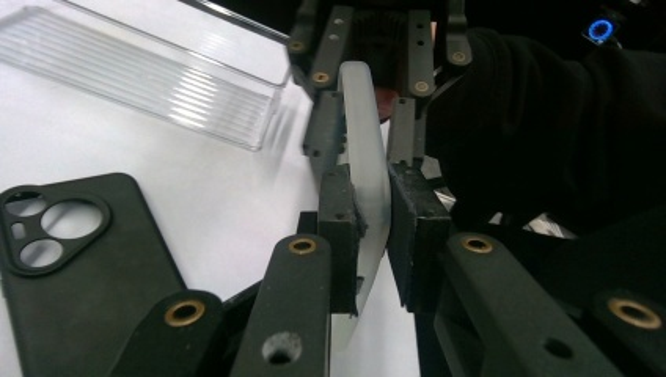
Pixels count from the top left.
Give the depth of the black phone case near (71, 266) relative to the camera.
It's 18.6 centimeters away.

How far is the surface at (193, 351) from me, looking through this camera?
About 4.9 centimeters.

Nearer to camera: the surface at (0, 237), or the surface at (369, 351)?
It looks like the surface at (0, 237) is nearer.

